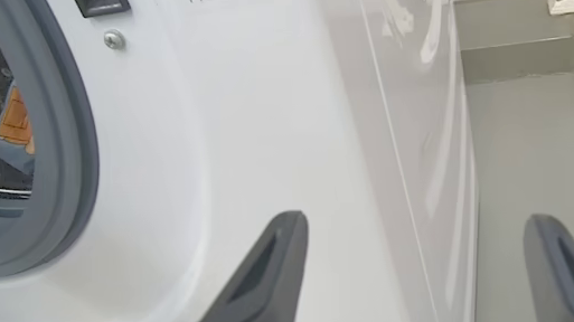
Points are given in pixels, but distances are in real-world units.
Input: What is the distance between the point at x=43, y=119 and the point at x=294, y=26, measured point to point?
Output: The distance is about 0.153 m.
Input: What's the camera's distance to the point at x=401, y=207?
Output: Roughly 0.277 m.
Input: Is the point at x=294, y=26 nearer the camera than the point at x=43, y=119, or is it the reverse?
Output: It's the point at x=294, y=26.
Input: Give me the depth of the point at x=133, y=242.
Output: About 0.336 m from the camera.
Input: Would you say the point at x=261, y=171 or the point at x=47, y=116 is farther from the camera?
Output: My answer is the point at x=47, y=116.
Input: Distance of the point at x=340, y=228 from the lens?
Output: 0.253 m from the camera.
